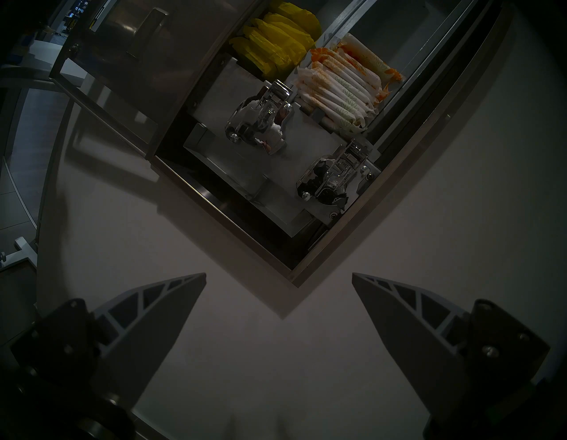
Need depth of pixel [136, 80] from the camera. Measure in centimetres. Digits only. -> 29.0
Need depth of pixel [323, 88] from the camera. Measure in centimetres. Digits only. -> 25.2
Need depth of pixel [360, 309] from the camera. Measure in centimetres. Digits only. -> 35.7
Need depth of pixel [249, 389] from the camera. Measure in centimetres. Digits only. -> 43.8
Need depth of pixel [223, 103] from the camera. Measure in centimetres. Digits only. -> 29.0
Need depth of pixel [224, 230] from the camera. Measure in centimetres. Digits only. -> 37.1
